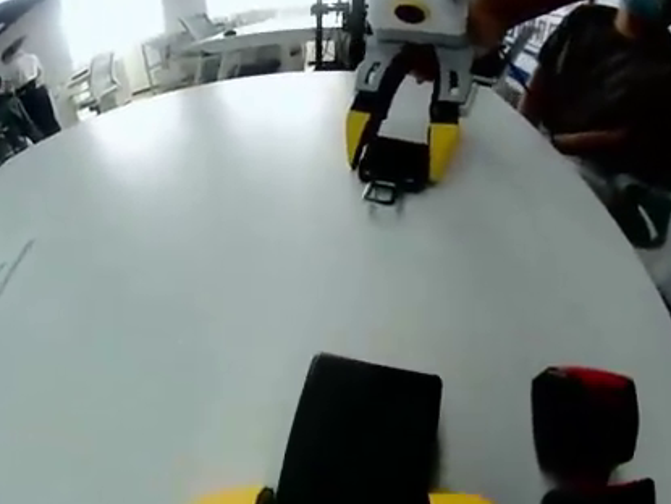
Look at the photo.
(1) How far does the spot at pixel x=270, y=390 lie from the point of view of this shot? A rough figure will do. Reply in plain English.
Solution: The spot at pixel x=270, y=390 sits about 6 in away.
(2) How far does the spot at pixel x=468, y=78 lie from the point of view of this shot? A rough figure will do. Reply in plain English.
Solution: The spot at pixel x=468, y=78 sits about 9 in away.
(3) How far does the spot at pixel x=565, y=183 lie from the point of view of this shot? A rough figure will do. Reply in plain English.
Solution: The spot at pixel x=565, y=183 sits about 11 in away.
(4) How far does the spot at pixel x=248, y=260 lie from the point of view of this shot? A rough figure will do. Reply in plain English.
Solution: The spot at pixel x=248, y=260 sits about 8 in away.
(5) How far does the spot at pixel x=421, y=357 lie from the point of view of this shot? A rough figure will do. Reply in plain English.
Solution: The spot at pixel x=421, y=357 sits about 6 in away.
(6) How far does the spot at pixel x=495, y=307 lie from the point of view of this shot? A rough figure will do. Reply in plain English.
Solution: The spot at pixel x=495, y=307 sits about 7 in away.
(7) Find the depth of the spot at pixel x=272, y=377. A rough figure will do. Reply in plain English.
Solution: About 6 in from the camera.
